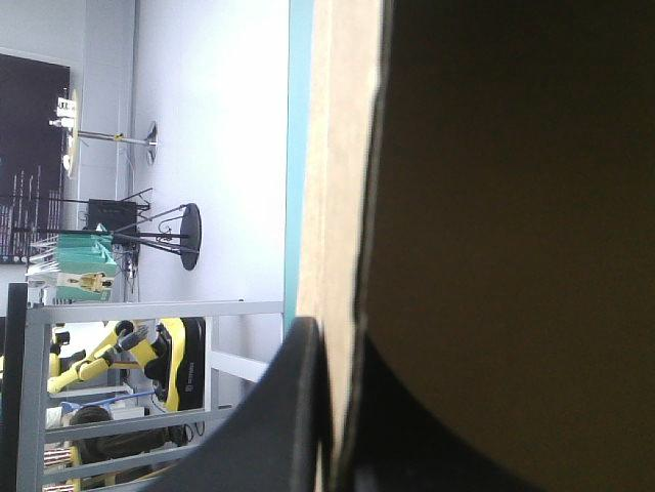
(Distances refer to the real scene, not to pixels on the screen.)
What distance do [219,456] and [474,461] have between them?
32mm

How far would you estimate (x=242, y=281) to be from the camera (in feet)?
10.122

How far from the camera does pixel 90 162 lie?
5250 millimetres

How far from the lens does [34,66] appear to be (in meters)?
4.998

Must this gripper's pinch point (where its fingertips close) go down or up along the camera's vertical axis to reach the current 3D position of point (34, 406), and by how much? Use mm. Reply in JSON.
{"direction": "down", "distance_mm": 522}

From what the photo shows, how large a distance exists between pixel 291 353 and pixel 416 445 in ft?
0.113

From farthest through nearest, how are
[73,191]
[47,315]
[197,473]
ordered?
1. [73,191]
2. [47,315]
3. [197,473]

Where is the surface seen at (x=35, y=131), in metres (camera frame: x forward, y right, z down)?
(4.957, -2.791, -0.862)

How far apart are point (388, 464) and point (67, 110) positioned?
18.991 feet

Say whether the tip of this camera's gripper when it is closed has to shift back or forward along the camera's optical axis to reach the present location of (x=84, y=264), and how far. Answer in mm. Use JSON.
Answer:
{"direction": "forward", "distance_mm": 3385}

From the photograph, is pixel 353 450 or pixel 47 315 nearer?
pixel 353 450

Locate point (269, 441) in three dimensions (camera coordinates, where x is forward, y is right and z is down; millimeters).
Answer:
(70, -7, 30)

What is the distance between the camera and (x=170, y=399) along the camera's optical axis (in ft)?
10.594

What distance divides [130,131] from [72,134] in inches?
24.13

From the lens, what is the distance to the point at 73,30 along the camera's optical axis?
5.276m

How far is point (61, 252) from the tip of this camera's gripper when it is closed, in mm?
3755

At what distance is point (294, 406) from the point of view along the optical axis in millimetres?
79

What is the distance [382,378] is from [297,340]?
2.1cm

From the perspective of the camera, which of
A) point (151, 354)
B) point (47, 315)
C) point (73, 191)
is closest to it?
point (47, 315)

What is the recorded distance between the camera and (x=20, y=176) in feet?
15.854

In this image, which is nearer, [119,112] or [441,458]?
[441,458]

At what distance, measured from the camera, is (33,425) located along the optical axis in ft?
4.982

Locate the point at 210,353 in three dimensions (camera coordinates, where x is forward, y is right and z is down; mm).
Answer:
(3234, -720, 844)

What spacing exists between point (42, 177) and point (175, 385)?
2.858 m

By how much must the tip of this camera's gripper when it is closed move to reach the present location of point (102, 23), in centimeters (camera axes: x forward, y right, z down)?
(534.5, -235.8, -214.4)

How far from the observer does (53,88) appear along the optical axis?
5.066 m

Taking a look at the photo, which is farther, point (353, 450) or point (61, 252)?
point (61, 252)
